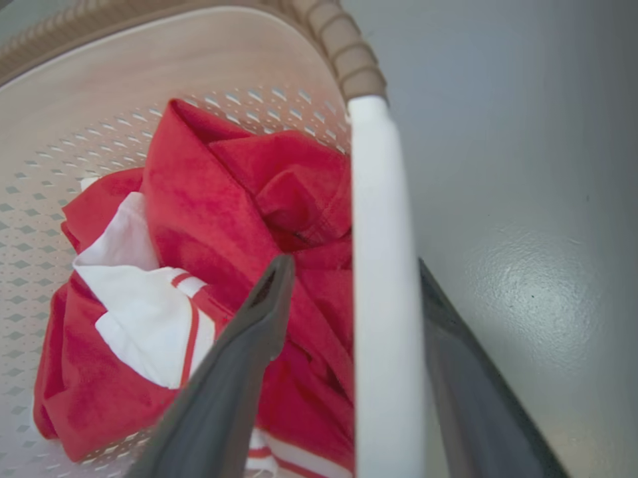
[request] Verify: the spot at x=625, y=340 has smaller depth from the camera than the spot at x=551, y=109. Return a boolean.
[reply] true
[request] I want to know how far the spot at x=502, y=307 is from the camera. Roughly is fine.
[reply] about 18cm
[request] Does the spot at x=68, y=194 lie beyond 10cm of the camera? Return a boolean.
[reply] true
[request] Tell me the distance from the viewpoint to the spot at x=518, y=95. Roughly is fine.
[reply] about 19cm
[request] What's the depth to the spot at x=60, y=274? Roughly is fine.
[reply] about 25cm
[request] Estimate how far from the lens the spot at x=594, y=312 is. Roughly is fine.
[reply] about 16cm
